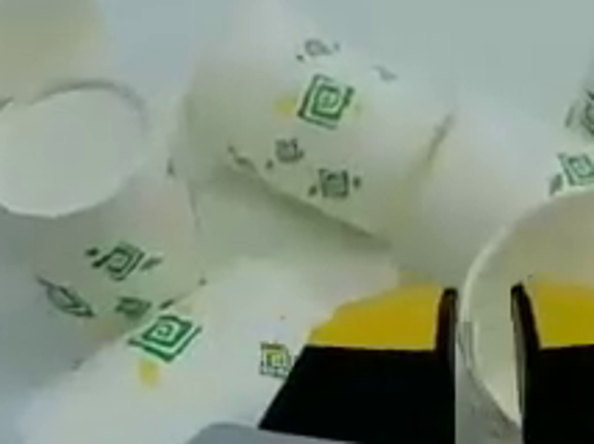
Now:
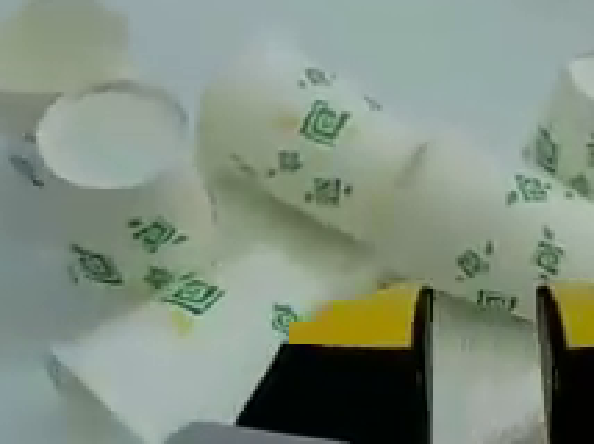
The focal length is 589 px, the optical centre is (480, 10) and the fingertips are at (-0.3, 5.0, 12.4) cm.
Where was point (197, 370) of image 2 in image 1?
[163, 427]
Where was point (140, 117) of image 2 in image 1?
[98, 122]
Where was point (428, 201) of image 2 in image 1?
[453, 185]
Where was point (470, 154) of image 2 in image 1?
[502, 125]
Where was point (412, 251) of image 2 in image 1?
[434, 245]
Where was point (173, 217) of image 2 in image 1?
[140, 239]
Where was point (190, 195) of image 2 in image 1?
[162, 209]
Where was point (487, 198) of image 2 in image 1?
[524, 182]
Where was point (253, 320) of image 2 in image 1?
[234, 362]
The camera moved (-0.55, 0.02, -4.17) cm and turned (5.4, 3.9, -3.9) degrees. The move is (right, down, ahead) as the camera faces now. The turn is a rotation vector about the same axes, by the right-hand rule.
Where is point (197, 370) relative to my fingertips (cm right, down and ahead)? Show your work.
In image 1: (163, 427)
Lens distortion: too large to triangulate
Depth ≈ 11.6 cm
Right of the camera ≈ -7.2 cm
Down from the camera ≈ 9.1 cm
Offset = (right, down, depth) − fingertips = (-7.2, 9.1, 11.6) − (-0.3, 5.0, 12.4) = (-6.9, 4.1, -0.8) cm
Is that point where the fingertips would close? no
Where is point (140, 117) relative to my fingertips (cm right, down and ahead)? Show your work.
In image 1: (98, 122)
Lens distortion: too large to triangulate
Depth ≈ 16.5 cm
Right of the camera ≈ -11.0 cm
Down from the camera ≈ 3.5 cm
Offset = (right, down, depth) − fingertips = (-11.0, 3.5, 16.5) − (-0.3, 5.0, 12.4) = (-10.7, -1.5, 4.1) cm
Is that point where the fingertips would close? no
